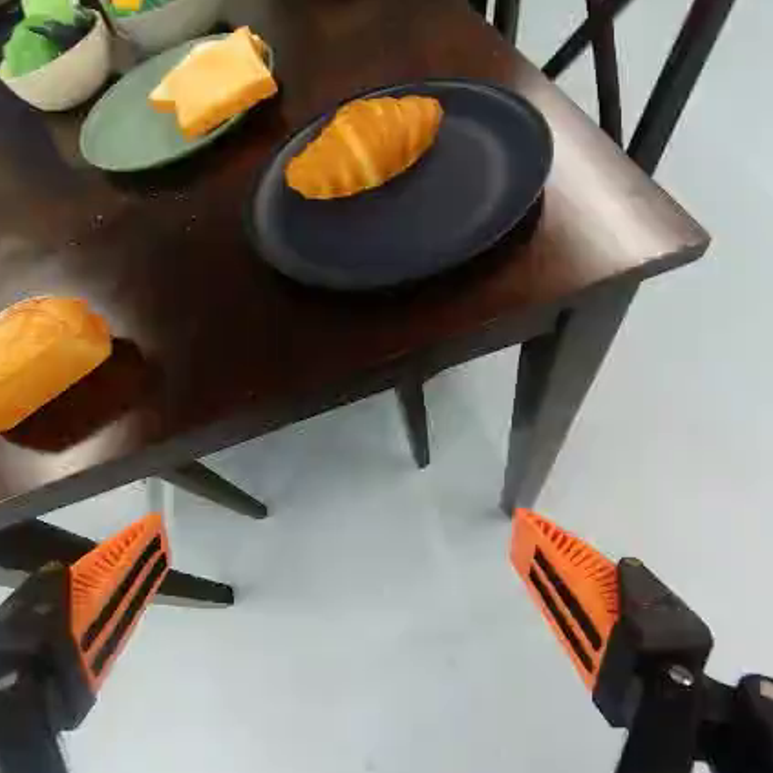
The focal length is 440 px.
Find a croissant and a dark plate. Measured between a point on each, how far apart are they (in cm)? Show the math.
Croissant: pixel (366, 145), depth ~ 35.7 cm
Dark plate: pixel (439, 234), depth ~ 33.3 cm
Offset across the image ~ 10.0 cm
Depth offset = 35.7 - 33.3 = 2.4 cm
Distance = sqrt(offset across the image**2 + depth offset**2) = sqrt(10.0**2 + 2.4**2) = 10.3 cm
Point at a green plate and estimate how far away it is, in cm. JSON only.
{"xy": [114, 141], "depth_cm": 53.3}
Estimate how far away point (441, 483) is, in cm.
96.6
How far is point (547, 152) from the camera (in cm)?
33.3
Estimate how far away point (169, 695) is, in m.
0.91
